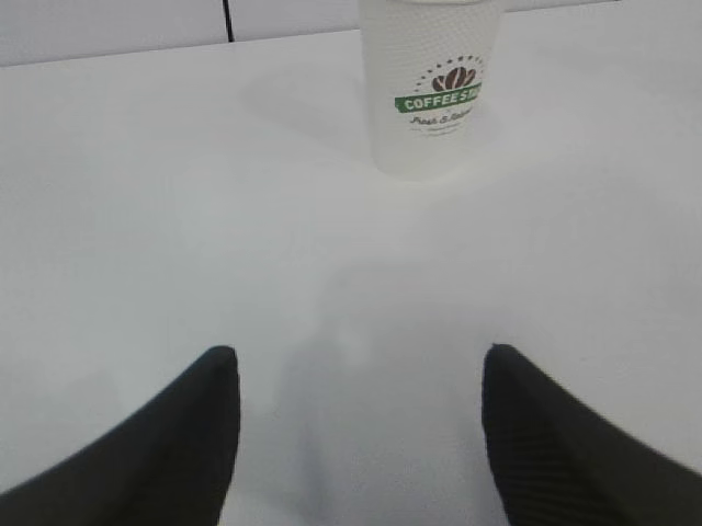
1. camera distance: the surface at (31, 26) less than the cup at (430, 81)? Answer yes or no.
No.
